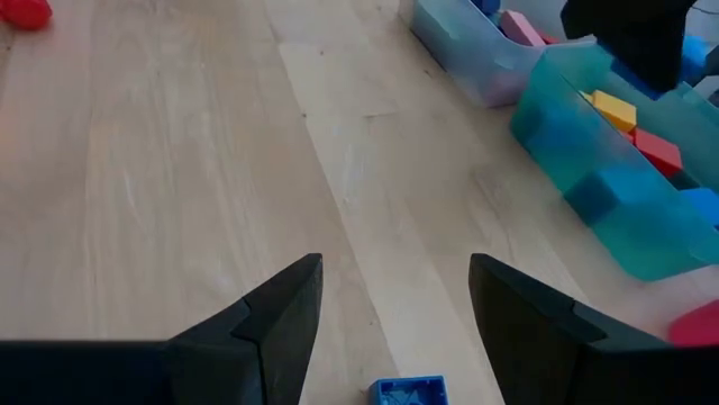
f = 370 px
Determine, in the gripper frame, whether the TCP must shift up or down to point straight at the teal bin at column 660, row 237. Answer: Down
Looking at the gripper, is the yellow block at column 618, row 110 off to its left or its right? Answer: Right
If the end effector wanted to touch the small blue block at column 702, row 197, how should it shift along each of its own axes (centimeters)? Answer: 24.2 cm right / 3.4 cm down / 15.8 cm forward
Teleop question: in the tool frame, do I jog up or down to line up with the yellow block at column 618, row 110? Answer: Up
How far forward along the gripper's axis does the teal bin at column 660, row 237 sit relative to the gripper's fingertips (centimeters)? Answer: 11.2 cm
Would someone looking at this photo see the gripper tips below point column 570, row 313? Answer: Nope
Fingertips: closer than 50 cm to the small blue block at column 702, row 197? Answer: Yep
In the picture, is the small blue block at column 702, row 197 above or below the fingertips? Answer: Above
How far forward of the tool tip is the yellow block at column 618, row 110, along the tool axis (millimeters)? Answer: 229 mm
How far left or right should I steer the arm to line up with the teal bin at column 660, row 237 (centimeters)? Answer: 17.9 cm right
